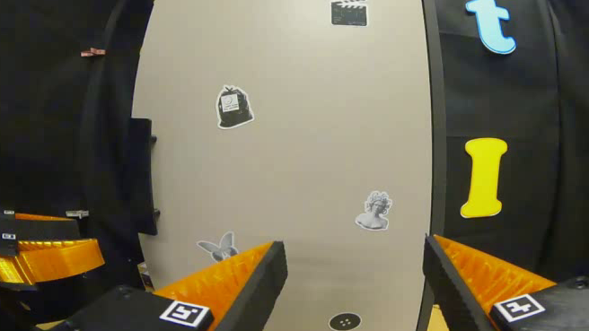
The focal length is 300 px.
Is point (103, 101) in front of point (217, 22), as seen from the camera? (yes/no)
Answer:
no
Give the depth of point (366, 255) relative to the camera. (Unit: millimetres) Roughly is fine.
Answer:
293
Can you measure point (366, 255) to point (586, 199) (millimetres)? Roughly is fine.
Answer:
839
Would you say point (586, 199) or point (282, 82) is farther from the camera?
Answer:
point (586, 199)
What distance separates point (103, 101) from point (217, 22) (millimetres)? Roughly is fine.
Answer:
884
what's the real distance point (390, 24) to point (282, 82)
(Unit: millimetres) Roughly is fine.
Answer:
141
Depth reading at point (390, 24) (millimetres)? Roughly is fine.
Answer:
266
